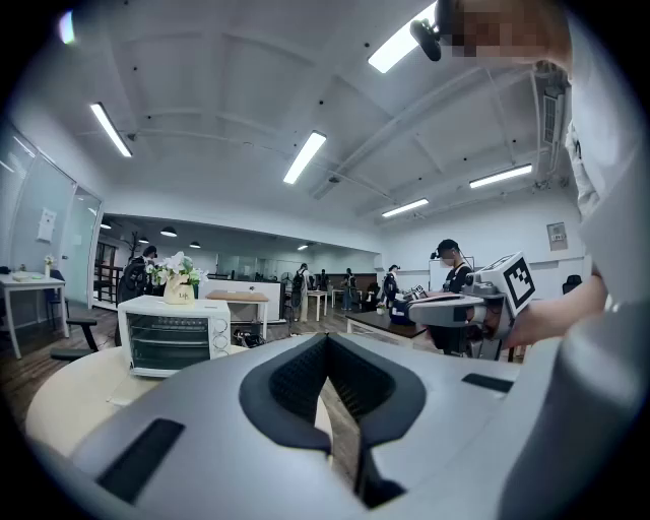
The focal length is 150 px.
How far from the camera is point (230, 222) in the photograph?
3079mm

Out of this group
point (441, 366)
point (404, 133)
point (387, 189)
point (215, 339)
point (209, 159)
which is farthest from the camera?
point (387, 189)

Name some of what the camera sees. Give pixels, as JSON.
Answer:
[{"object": "oven", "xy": [172, 341]}]

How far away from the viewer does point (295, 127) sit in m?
2.208

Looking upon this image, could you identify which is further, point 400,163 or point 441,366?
point 400,163

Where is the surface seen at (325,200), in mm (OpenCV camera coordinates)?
(13, -1755, 4356)

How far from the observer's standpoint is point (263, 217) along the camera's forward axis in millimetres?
3479

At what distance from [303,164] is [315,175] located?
1.393 m

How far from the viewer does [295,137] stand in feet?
7.982

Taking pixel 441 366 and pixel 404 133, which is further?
pixel 404 133

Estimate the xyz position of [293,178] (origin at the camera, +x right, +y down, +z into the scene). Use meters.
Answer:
(-0.563, -1.440, 2.487)

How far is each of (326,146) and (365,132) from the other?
801 mm

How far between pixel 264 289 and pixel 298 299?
2.954 feet

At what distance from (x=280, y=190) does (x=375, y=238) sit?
142.96 inches

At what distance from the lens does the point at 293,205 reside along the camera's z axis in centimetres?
385.2

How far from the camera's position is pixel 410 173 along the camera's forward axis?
9.690 feet

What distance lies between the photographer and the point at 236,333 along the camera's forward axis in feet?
7.415

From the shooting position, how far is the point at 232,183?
3.029m
